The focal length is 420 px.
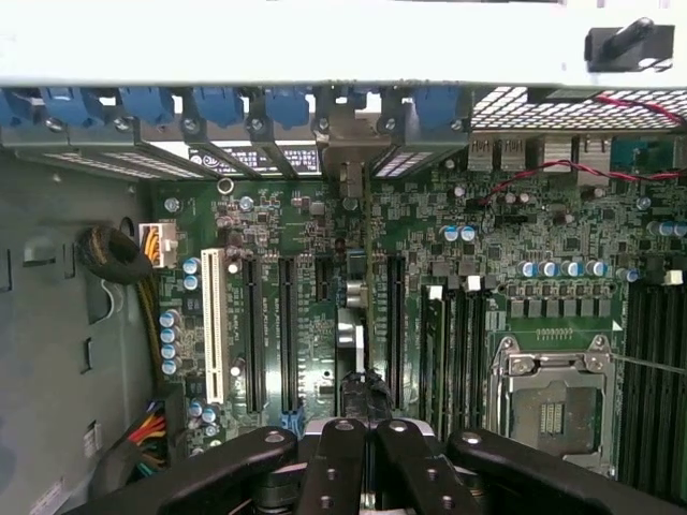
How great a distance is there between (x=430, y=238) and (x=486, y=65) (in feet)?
0.517

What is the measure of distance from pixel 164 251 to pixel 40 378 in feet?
0.274

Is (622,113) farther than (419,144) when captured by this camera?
Yes

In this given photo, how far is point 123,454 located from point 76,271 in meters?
0.087

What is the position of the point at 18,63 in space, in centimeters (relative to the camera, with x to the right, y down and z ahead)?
(-6.7, -4.1, 8.6)

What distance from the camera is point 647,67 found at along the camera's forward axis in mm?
91

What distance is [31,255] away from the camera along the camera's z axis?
0.497 ft

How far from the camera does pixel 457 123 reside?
129 mm

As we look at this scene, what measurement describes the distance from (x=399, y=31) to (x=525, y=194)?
0.552ft

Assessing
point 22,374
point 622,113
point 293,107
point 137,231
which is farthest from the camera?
point 137,231

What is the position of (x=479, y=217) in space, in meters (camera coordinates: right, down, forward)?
(0.078, -0.026, 0.242)

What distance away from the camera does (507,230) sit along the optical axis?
243 millimetres

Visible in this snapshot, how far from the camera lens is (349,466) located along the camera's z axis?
8.7cm

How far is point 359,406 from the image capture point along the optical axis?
0.139 meters

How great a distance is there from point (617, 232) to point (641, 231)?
0.014 m

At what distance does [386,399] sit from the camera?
0.145 meters

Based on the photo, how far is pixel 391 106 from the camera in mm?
128

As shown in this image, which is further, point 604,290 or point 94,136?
point 604,290

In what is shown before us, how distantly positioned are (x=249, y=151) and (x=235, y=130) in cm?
2.1

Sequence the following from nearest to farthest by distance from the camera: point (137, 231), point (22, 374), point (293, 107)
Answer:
point (293, 107) → point (22, 374) → point (137, 231)

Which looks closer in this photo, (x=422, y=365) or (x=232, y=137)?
(x=232, y=137)

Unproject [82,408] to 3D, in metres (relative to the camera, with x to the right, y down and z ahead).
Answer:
(-0.113, 0.063, 0.181)

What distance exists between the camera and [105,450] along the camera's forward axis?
0.649 ft
